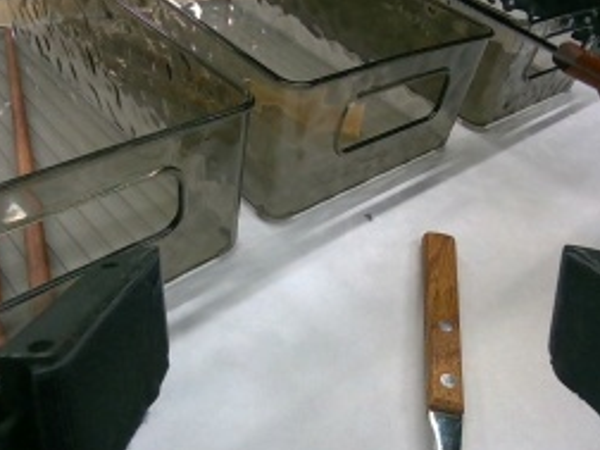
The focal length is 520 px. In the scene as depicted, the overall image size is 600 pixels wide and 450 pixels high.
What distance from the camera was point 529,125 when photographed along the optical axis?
1.239 feet

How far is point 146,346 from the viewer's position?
0.297 ft

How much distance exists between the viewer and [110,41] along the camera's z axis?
0.262 meters

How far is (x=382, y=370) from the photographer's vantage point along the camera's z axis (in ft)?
0.668

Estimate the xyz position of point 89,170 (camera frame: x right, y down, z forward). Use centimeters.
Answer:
(-6.2, -1.6, 15.4)

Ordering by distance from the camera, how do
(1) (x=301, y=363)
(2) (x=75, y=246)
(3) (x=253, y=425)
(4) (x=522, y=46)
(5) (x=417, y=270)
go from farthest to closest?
(4) (x=522, y=46) → (5) (x=417, y=270) → (2) (x=75, y=246) → (1) (x=301, y=363) → (3) (x=253, y=425)

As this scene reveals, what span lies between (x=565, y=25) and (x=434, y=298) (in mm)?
241

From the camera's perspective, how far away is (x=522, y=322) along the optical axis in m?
0.232

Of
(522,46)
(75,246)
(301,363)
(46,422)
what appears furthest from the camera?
(522,46)

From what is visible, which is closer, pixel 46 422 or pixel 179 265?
pixel 46 422

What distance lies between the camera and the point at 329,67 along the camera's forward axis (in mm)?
390

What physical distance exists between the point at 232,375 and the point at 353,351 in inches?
1.97

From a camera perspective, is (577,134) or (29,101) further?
(577,134)

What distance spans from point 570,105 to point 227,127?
1.106 ft

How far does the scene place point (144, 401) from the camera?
0.090 metres

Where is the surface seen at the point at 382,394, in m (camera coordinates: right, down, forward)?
(0.032, 0.065, 0.196)

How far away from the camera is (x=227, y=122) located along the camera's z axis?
0.186 m

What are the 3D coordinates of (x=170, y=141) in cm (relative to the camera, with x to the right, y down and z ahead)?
(-4.2, -2.7, 17.1)

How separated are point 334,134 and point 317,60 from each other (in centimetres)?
17.6

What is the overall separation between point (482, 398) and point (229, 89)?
0.513 feet

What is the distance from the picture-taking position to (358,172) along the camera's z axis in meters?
0.278

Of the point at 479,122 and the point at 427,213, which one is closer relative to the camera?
the point at 427,213

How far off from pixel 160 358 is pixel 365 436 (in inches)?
4.31
